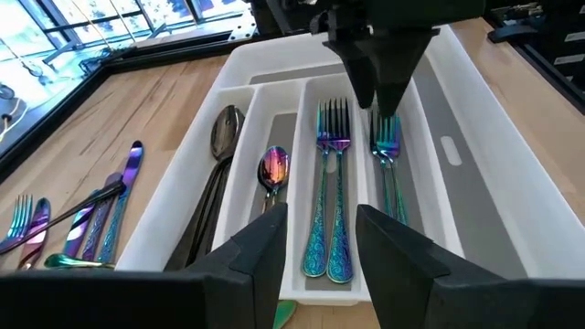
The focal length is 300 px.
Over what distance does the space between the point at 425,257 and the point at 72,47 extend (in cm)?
413.2

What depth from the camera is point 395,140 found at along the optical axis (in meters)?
0.303

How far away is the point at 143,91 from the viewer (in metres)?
0.540

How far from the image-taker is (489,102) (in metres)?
0.281

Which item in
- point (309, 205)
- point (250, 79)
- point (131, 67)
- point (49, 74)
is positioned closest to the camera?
point (309, 205)

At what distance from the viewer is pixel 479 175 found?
10.35 inches

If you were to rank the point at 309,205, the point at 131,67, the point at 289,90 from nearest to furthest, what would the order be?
the point at 309,205 → the point at 289,90 → the point at 131,67

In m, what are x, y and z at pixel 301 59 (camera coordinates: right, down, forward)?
(0.009, -0.169, 0.463)

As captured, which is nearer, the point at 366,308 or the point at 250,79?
the point at 366,308

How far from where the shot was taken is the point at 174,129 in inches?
16.95

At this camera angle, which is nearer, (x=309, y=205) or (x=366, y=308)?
(x=366, y=308)

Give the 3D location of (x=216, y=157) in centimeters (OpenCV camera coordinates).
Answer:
(-9.0, -1.1, 33.8)

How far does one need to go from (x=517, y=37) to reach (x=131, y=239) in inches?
21.54

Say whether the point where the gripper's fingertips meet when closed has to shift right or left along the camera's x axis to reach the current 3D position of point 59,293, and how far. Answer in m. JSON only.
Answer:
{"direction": "left", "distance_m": 0.038}

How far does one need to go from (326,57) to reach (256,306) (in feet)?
1.456

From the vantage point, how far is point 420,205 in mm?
254

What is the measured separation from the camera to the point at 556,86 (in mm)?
329

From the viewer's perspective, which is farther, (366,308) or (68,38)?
(68,38)

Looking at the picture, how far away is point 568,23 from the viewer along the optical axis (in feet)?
1.674

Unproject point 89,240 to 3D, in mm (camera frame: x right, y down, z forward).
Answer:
(-215, 76, 305)

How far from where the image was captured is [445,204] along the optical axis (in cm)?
22.2

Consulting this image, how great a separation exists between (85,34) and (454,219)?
389.2 centimetres

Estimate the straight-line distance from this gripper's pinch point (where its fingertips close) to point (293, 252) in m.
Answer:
0.132

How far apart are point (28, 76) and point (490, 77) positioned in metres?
3.846

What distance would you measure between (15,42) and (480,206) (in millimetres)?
4121

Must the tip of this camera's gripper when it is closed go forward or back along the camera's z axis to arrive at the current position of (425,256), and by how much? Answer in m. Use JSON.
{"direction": "back", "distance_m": 0.043}

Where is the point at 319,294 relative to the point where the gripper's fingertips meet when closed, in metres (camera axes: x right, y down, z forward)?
(0.007, 0.070, 0.098)
